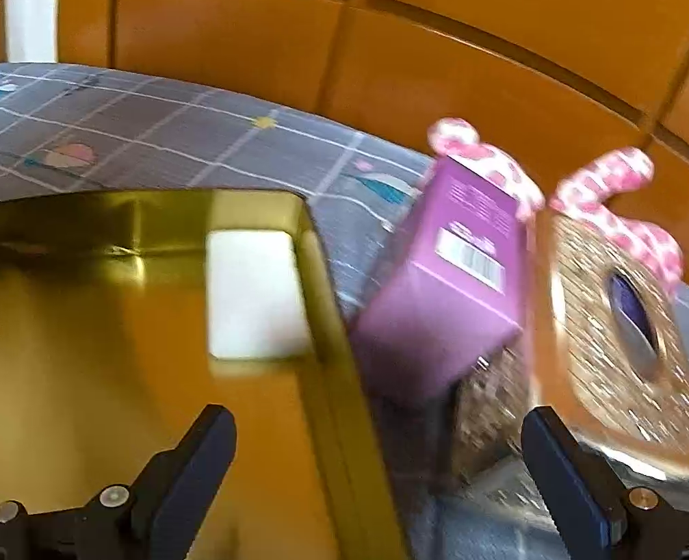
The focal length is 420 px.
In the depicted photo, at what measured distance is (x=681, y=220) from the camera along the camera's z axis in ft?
1.39

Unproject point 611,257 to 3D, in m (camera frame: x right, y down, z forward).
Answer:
(0.159, -0.015, 0.215)

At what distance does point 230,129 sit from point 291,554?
399 mm

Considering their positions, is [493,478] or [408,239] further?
[408,239]

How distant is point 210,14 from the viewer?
18.11 inches

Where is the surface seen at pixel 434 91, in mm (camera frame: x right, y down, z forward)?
(102, -222, 451)

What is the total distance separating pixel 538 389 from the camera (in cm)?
14.5

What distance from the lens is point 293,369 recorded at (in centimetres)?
23.6

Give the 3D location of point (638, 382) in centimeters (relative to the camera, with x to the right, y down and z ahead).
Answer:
(12.8, 4.4, 14.7)

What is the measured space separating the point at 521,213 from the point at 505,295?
8.8 centimetres

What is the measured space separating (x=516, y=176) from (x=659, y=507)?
0.26m

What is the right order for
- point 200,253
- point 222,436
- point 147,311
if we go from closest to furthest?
point 222,436, point 147,311, point 200,253

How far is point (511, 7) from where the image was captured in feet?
1.17

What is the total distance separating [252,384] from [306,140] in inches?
11.44

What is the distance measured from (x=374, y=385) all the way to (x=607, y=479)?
0.553 feet

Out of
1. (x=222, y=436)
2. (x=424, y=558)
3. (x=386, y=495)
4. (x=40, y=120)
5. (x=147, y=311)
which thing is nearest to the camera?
(x=222, y=436)

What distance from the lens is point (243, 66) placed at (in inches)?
19.71

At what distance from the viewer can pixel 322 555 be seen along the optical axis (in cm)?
16.7

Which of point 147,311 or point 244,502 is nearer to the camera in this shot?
point 244,502

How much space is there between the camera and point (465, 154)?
28.2 centimetres

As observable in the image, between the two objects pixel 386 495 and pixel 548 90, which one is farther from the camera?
pixel 548 90

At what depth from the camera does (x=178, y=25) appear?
18.94 inches

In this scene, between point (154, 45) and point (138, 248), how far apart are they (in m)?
0.43
